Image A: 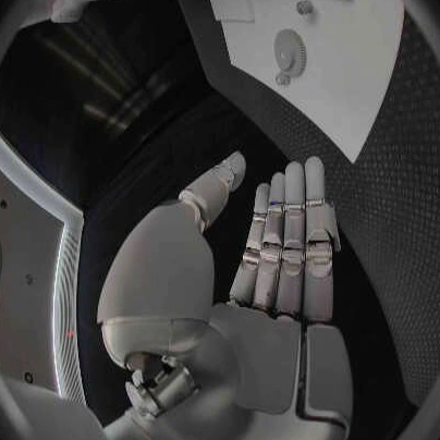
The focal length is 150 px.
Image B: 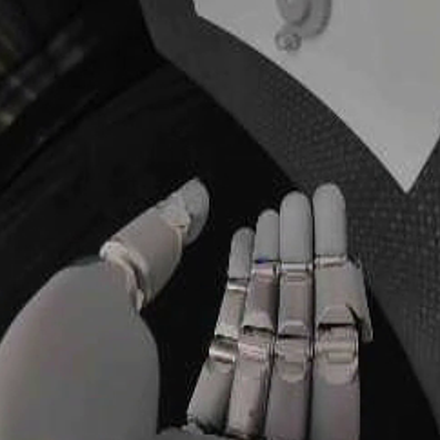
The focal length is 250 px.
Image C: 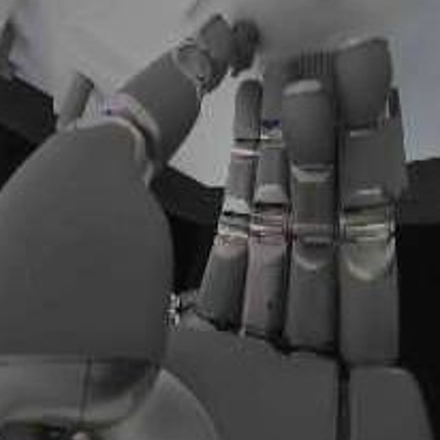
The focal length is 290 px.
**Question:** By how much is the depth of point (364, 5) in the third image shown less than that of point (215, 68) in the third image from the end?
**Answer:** 382 millimetres

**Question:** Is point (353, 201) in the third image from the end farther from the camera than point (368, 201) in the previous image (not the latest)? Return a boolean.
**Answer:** false

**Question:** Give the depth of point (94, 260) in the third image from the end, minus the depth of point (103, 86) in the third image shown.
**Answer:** 779 millimetres

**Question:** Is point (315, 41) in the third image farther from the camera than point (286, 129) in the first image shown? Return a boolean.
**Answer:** false

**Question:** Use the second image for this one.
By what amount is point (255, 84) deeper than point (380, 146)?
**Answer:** 159 millimetres

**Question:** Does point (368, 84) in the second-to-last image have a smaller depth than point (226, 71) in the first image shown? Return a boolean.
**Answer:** true

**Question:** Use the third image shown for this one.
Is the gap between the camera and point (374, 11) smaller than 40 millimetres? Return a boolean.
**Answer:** false

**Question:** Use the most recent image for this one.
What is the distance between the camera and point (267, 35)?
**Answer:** 124 millimetres

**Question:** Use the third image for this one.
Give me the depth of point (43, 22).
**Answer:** 152 millimetres

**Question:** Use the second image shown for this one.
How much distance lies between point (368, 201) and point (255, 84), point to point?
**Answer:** 209 millimetres

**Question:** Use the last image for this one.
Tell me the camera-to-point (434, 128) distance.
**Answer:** 144 millimetres

